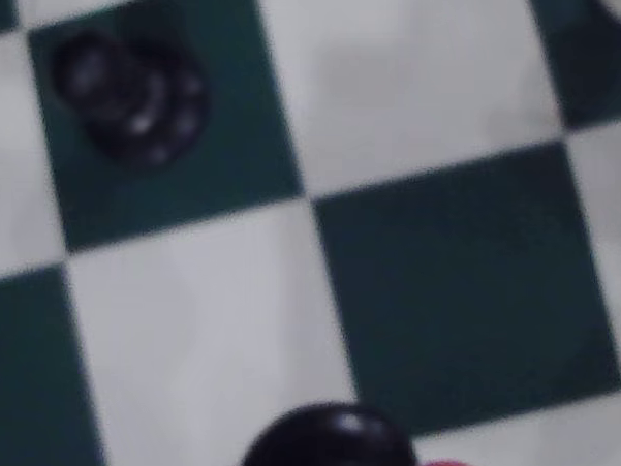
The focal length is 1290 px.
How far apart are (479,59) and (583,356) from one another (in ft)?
0.14

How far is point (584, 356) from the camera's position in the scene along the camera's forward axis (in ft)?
0.55

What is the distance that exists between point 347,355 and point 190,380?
2.2 cm

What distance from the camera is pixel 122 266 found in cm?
18.2

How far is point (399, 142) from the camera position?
17.6 centimetres

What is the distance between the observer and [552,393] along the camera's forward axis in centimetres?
16.9

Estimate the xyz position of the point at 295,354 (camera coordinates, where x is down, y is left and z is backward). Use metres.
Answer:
(0.017, 0.002, -0.176)

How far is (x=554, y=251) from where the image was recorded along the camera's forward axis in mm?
171

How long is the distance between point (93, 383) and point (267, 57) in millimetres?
53

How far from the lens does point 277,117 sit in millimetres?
180

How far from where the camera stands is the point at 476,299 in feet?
0.56

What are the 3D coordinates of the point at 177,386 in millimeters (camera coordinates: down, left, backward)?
(22, 19, -178)

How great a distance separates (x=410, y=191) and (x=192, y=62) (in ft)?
0.12

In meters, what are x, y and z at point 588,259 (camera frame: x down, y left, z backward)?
(0.004, -0.037, -0.170)

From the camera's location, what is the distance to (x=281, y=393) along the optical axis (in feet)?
0.58

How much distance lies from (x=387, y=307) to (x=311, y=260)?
0.041ft

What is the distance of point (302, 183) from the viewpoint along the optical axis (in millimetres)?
178
